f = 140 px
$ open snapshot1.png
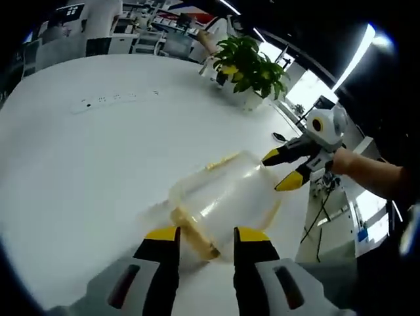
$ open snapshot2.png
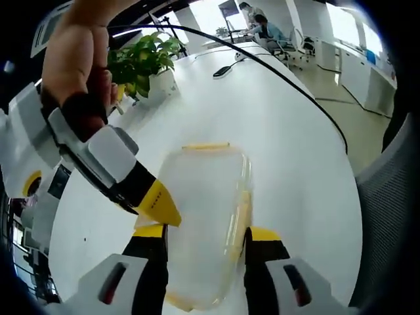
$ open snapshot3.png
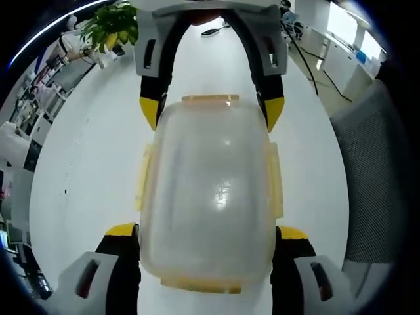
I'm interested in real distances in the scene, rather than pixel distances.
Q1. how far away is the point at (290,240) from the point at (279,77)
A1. 123 mm.

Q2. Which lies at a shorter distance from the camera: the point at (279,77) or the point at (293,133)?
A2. The point at (279,77).

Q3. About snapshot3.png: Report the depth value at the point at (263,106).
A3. 112 mm.

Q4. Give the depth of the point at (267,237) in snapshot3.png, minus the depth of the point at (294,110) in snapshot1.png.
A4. -3078 mm.

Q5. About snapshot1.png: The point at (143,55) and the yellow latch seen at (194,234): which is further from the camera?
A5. The point at (143,55).

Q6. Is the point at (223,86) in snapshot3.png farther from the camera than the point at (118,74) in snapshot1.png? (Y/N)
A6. N.

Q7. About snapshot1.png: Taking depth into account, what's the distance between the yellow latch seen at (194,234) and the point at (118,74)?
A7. 556 mm.

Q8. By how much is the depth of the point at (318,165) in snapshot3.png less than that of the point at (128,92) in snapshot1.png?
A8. 144 mm.

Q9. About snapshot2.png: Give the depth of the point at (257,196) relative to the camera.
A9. 186 mm.

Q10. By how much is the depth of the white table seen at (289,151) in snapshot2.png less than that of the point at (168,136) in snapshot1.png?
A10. 73 mm.

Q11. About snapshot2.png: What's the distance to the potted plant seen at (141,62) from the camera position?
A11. 353 mm.

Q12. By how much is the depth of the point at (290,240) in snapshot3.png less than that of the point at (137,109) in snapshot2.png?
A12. 527 mm.

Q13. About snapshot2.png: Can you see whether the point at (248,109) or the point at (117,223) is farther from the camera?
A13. The point at (248,109).

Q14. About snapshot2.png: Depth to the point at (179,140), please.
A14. 319 mm.

